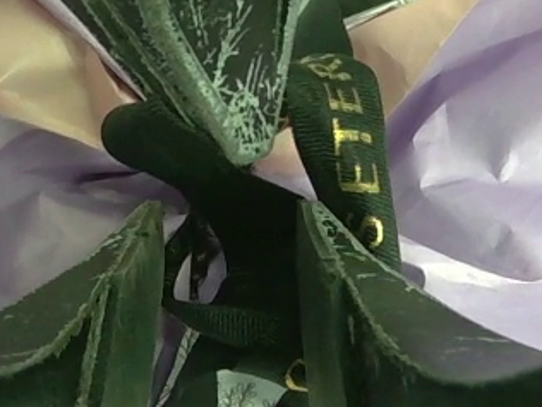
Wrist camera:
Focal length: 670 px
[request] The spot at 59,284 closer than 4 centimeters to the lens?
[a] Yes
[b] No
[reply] [b]
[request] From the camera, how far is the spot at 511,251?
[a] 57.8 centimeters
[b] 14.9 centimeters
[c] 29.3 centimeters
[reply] [b]
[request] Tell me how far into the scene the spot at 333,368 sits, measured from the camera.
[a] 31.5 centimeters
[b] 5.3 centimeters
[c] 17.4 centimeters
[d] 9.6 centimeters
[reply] [d]
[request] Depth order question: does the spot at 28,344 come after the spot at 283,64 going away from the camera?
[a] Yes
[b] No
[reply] [b]
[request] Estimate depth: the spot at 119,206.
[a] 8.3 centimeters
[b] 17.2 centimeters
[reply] [b]
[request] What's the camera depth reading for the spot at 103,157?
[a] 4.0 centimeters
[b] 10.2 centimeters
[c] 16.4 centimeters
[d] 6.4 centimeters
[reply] [c]
